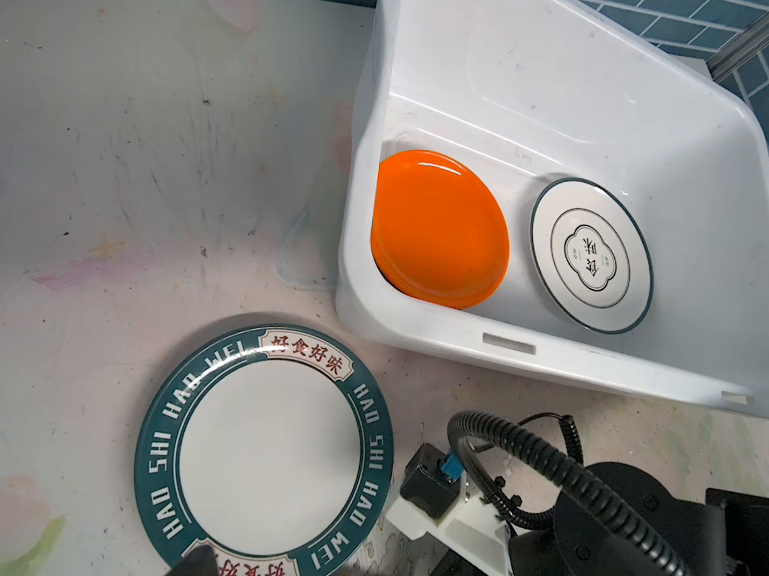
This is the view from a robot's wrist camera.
Along the gripper's pointing direction, the orange plate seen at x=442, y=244 lies ahead of the fingertips by 0.320 metres.
Relative to my fingers, the orange plate is on my right.
